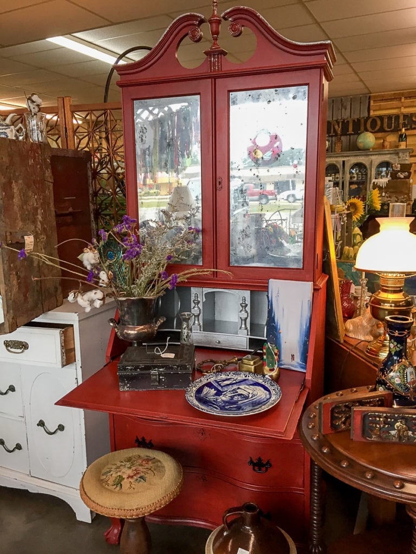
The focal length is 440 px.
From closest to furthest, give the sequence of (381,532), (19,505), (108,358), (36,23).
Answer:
(381,532), (108,358), (19,505), (36,23)

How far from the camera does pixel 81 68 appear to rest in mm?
4461

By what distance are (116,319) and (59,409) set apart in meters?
0.53

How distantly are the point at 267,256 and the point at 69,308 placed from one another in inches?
35.6

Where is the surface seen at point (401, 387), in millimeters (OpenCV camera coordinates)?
(575, 327, 1313)

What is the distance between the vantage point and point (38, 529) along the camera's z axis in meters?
2.01

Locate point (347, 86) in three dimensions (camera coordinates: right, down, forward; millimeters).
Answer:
(1659, -2271, 5266)

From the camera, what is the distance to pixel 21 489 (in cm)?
229

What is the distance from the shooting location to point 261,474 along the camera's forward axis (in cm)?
169

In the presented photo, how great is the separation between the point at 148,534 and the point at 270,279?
107cm

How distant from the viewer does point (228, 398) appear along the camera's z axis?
1483 millimetres

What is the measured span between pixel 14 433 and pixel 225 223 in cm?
147

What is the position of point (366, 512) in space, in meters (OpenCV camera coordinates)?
(0.71, 1.06, 1.98)

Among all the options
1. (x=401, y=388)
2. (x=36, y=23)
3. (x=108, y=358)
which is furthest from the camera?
(x=36, y=23)

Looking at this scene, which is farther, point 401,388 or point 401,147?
point 401,147

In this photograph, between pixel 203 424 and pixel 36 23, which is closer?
pixel 203 424

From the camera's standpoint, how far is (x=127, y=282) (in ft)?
5.78

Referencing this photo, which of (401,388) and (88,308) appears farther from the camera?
(88,308)

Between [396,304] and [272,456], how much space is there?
2.51 ft

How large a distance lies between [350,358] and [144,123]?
136cm

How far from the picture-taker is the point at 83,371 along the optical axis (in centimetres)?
197

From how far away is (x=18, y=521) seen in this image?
2.07 metres

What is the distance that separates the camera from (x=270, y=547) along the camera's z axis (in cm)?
141
